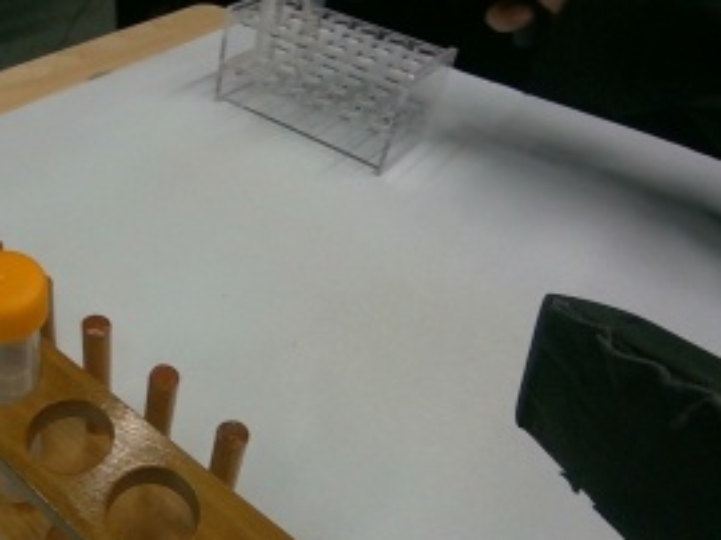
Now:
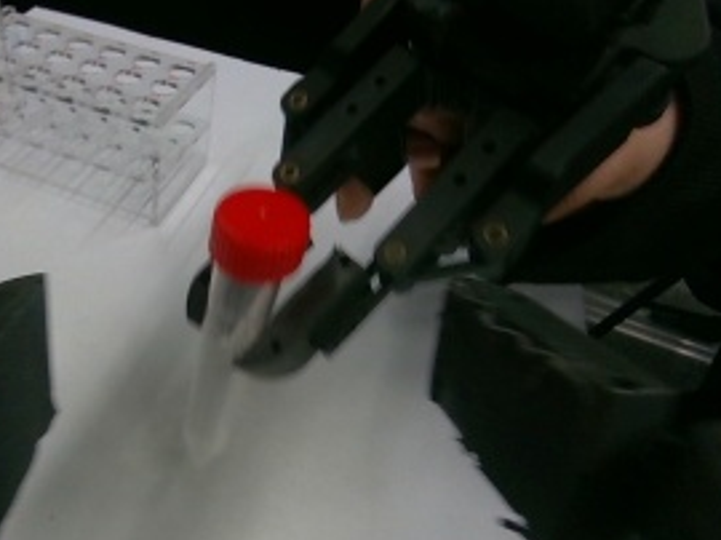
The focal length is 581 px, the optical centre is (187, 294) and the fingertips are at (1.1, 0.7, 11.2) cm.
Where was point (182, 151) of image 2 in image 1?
[410, 118]
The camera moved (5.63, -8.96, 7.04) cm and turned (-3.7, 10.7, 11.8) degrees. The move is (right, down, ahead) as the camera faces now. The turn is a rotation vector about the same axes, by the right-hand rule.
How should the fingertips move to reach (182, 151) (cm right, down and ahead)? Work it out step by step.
Same point in image 1: (410, 118)
Lens distortion: small
Without the rotation = (410, 118) rotated by (3.7, -10.7, -11.8) degrees = (254, 55)
Parallax in y = 55 - 151 = -96 px
Pixels from centre = 55 - 294 = -239 px
Depth = (focal length * move down - pixels from centre * move ahead) / parallax = (581 * (-8.96) - (-239) * 7.04) / (-96) = (-5205.76 - (-1682.56)) / (-96) = -3523.2 / (-96) = 36.7 cm
Right of the camera = (x - centre x) * depth / focal length = (182 - 187) * 36.7 / 581 = -0.3 cm
Down from the camera = (y - centre y) * depth / focal length = (151 - 294) * 36.7 / 581 = -9.0 cm
From the fingertips = (right, down, depth) - fingertips = (-0.3, -9.0, 36.7) - (1.1, 0.7, 11.2) = (-1.4, -9.7, 25.5) cm
Between the fingers? no
